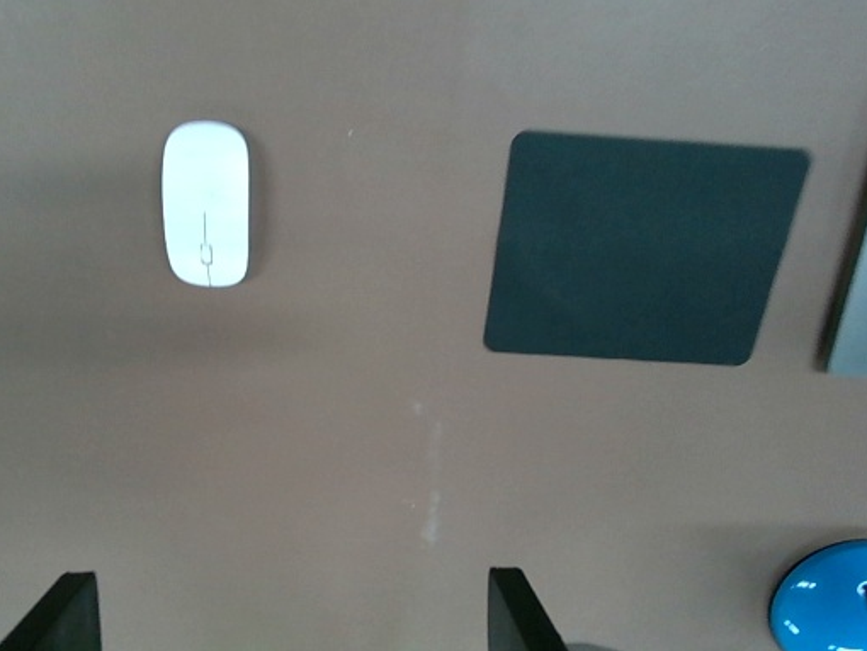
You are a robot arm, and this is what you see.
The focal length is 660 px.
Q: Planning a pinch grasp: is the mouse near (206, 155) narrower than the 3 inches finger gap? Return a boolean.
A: True
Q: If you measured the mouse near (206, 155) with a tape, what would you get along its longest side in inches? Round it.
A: close to 4 inches
